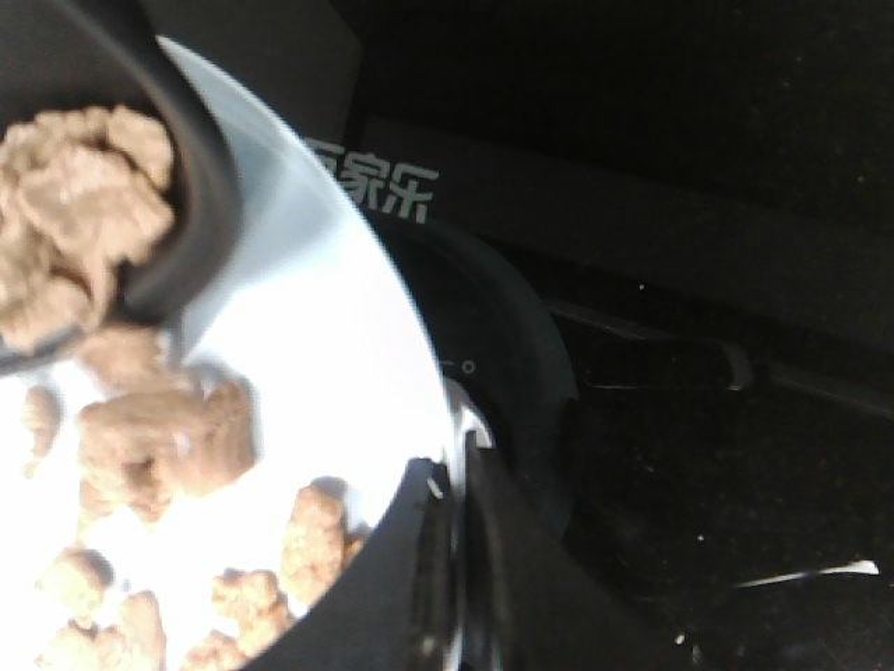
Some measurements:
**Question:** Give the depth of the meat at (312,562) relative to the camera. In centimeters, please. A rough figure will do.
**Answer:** Around 14 cm.

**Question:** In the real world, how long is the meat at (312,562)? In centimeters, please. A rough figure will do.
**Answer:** Around 2 cm.

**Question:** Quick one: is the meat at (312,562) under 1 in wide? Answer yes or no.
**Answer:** Yes.

